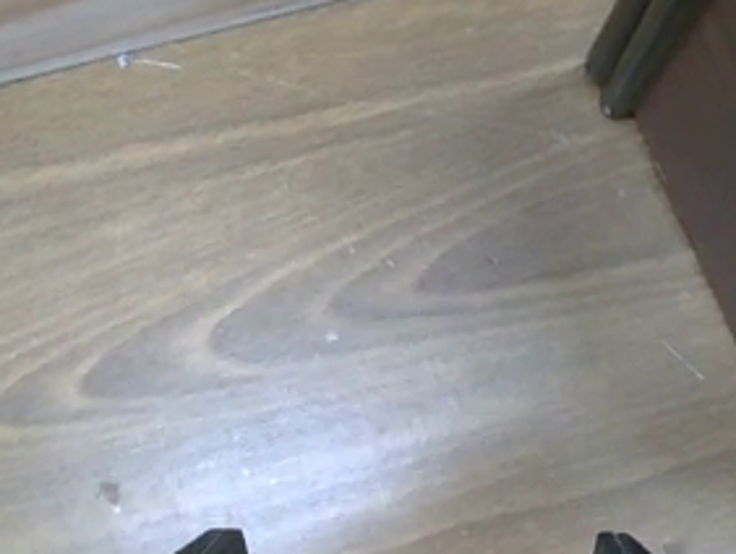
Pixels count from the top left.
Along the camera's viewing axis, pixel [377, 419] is eleven inches out.
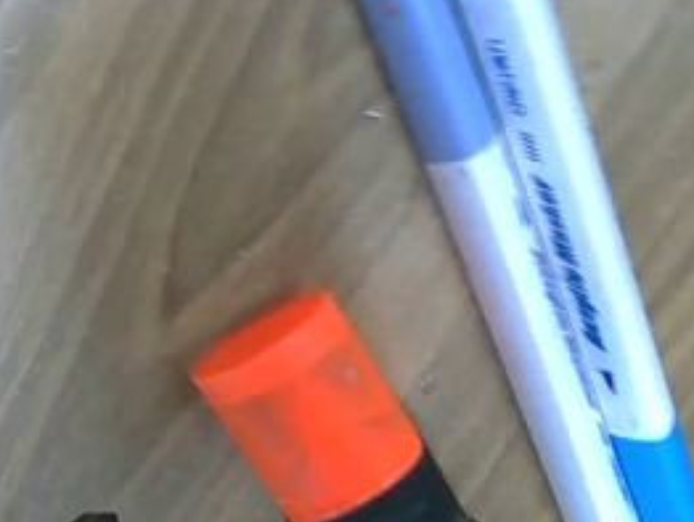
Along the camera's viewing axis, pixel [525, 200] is seven inches out.
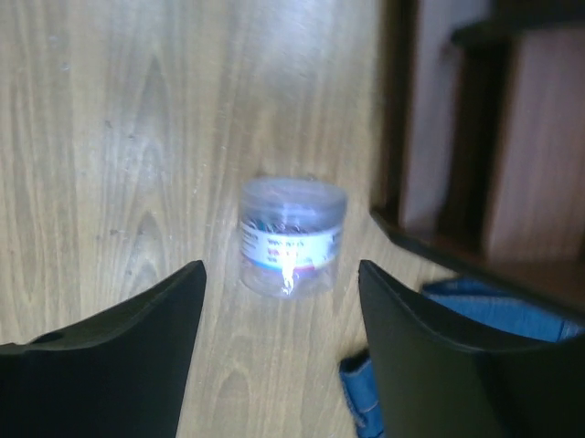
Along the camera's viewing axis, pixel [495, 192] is six inches out.
